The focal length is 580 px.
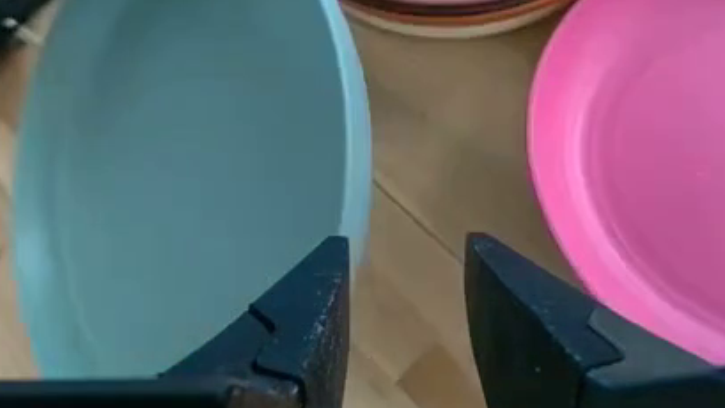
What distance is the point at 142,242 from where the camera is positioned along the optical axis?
0.217 metres

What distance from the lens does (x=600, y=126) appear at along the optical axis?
0.773ft

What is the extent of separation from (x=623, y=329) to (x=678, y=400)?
0.077 ft

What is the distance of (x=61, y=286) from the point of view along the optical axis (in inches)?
9.46

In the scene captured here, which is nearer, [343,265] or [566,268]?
[343,265]

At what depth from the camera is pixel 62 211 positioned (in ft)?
0.812

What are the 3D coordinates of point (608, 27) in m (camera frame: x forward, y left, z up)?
(0.236, -0.103, 0.074)

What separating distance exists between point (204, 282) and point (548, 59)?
0.157 meters

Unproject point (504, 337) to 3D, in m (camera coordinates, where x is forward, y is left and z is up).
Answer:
(0.085, -0.020, -0.019)

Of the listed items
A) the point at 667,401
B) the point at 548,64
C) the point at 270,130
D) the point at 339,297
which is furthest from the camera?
the point at 548,64

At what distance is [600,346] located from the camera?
0.218 feet

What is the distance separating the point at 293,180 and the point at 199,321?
0.202 ft

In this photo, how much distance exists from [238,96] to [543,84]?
12.1 centimetres

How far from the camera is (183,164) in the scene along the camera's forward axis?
0.207 meters

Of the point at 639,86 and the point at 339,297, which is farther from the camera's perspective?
the point at 639,86

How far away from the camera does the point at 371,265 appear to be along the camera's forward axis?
404mm

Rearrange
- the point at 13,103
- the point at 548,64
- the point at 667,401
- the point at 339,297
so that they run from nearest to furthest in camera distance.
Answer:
1. the point at 667,401
2. the point at 339,297
3. the point at 548,64
4. the point at 13,103

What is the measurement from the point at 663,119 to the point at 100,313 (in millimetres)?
239

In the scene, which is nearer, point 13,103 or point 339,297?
point 339,297

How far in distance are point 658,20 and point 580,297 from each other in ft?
0.673

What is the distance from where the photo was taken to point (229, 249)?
185 mm

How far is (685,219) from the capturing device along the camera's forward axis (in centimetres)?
22.2

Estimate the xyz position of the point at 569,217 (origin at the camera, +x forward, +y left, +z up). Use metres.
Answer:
(0.219, -0.078, -0.005)
